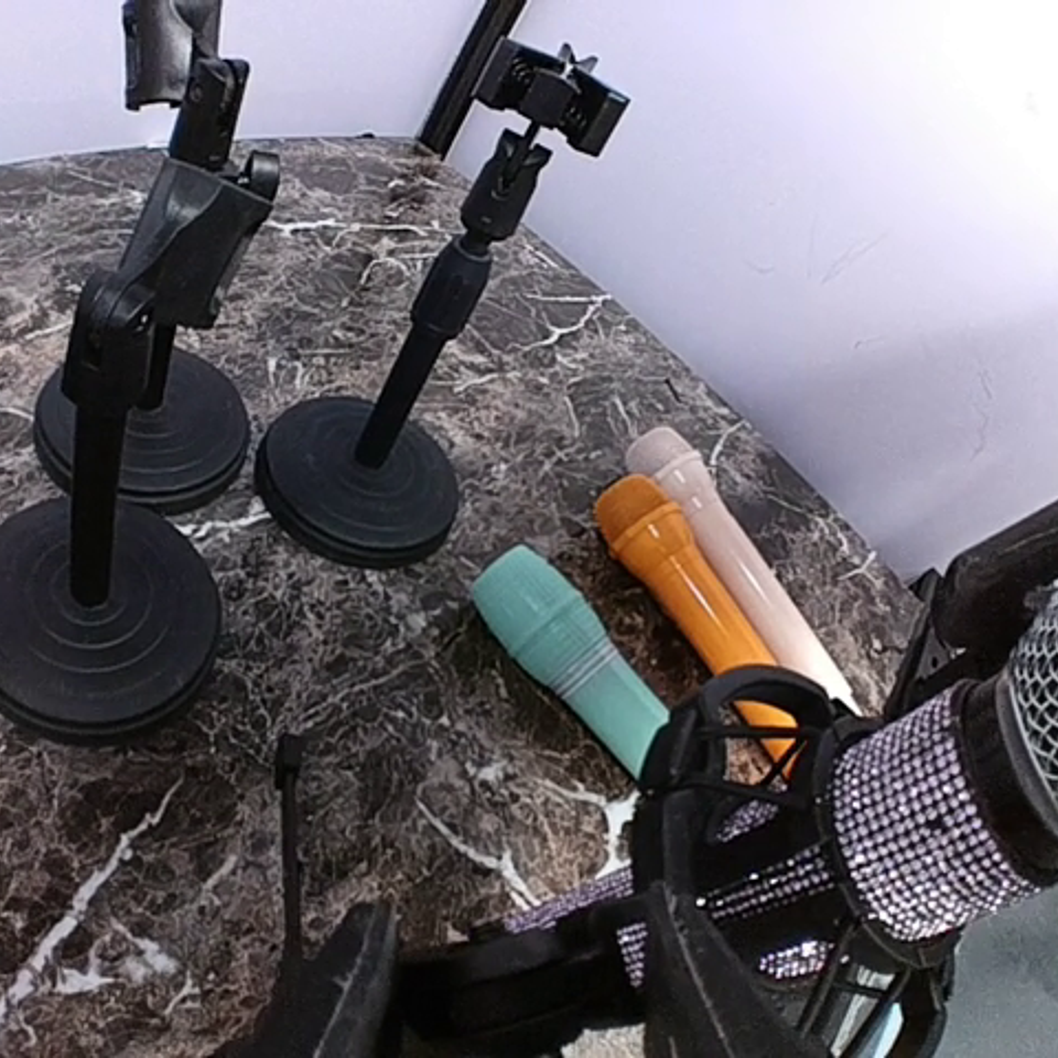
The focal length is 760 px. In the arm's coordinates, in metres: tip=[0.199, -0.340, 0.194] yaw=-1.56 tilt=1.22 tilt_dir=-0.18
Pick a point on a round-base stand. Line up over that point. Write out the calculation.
Round-base stand: pixel (353, 512)
Where the gripper would land: (275, 1024)
Error right in the image ≈ -0.002 m
Error up in the image ≈ 0.227 m
Image right, in the arm's axes = (cos(yaw), sin(yaw)) = (cos(-1.56), sin(-1.56)) = (0.011, -1.000)
Image up, in the arm's axes = (-sin(yaw), cos(yaw)) = (1.000, 0.011)
Move = error right × image right + error up × image up = -0.002 × (0.011, -1.000) + 0.227 × (1.000, 0.011) = (0.227, 0.004) m
Target = tip + move = (0.199, -0.340) + (0.227, 0.004) = (0.426, -0.336) m
Distance to move = √(0.227² + 0.004²) = 0.227 m
Lined up to begin with (within 0.02 m)? 0.227 ≥ 0.02, so no
